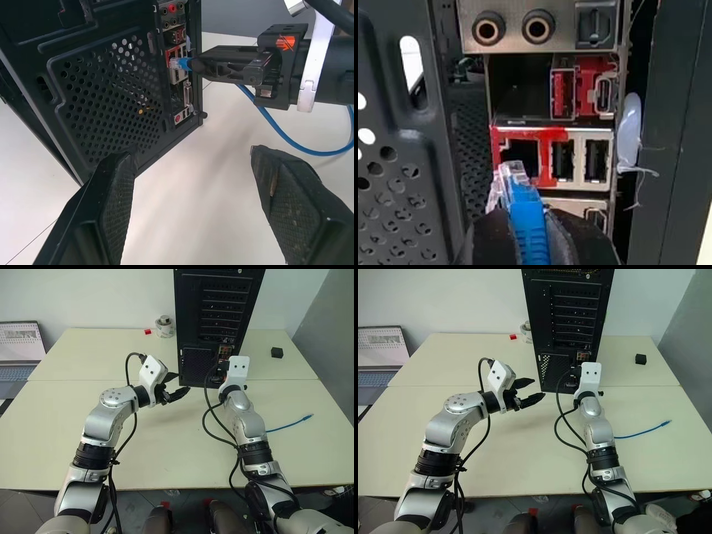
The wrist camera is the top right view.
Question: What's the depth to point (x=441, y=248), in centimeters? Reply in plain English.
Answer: The camera is separated from point (x=441, y=248) by 14.3 cm.

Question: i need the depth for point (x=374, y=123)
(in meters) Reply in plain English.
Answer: The camera sees point (x=374, y=123) at a depth of 0.122 m.

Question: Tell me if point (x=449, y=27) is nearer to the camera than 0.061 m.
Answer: no

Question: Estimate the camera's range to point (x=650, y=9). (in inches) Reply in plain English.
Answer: From the viewpoint of this photo, point (x=650, y=9) is 4.4 in away.

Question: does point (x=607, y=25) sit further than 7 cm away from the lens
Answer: yes

